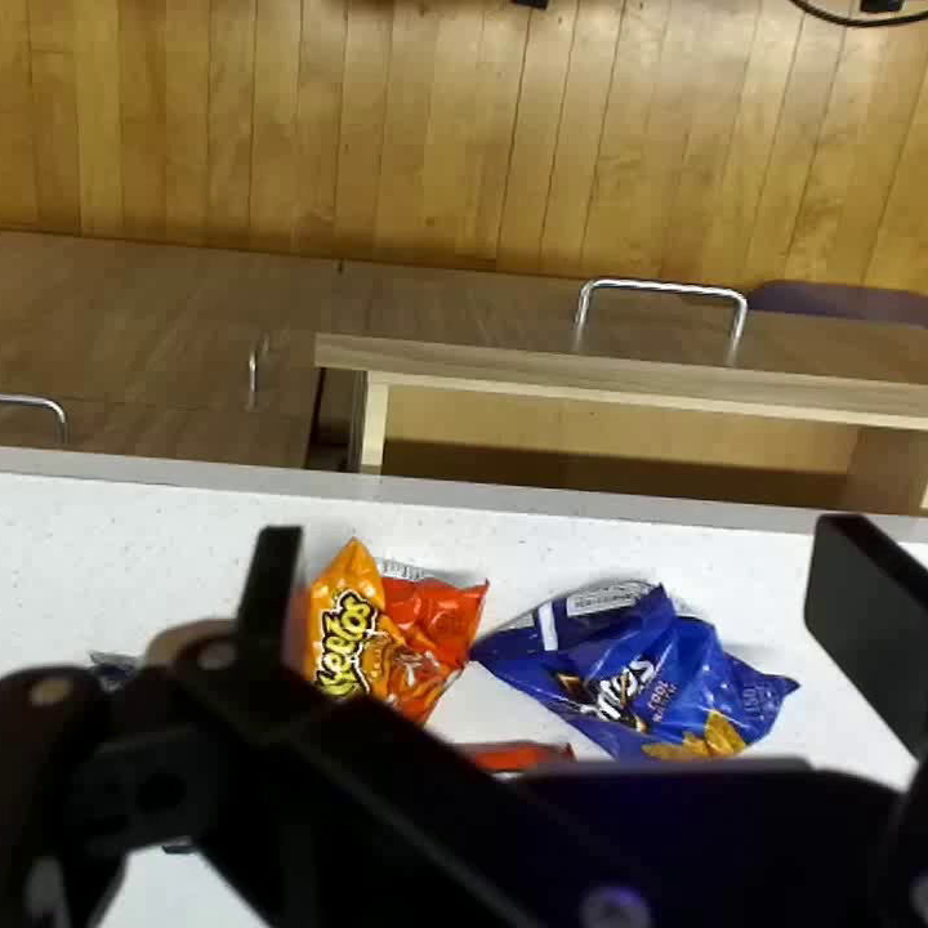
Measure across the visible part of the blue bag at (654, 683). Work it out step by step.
Real size ~ 12.8 cm
Edges: (542, 606), (745, 745)
Size in pixels = sqrt((745 - 542)**2 + (745 - 606)**2) = 246 px
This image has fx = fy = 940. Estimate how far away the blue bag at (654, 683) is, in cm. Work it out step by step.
Depth = focal length * real size / size in pixels = 940 * 12.8 / 246 = 48.9 cm
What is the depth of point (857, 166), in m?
1.278
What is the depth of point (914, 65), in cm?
122.8
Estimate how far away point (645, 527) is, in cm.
52.6
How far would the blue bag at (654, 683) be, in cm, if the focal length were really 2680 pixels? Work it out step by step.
Depth = focal length * real size / size in pixels = 2680 * 12.8 / 246 = 139.4 cm
